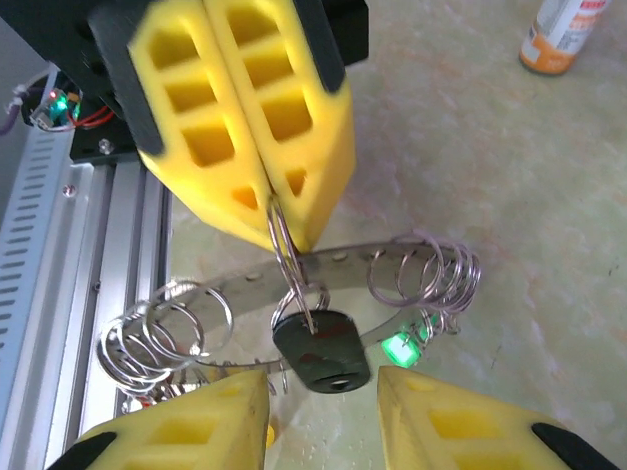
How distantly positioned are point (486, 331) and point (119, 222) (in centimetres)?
29.9

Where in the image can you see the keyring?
[285, 256]

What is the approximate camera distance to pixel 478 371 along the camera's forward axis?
0.257 metres

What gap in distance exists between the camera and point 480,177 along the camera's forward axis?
13.26 inches

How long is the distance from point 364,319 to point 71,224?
0.252m

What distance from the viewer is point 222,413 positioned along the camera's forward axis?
0.230ft

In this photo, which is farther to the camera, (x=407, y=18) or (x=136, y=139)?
(x=407, y=18)

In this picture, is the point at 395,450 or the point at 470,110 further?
the point at 470,110

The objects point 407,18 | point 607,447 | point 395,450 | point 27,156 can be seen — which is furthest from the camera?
point 407,18

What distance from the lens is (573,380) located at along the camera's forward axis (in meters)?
0.253

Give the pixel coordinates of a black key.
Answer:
[321,354]

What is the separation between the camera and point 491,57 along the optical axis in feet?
1.364

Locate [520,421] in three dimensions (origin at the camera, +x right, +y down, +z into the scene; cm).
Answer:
(3.5, 3.1, 6.4)

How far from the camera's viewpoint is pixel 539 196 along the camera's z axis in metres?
0.325

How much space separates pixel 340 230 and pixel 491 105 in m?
0.208

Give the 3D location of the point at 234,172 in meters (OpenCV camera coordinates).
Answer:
(-0.018, -0.014, 0.088)

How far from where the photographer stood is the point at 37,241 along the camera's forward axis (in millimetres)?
316

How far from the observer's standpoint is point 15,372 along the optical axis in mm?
266

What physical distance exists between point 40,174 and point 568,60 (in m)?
0.515
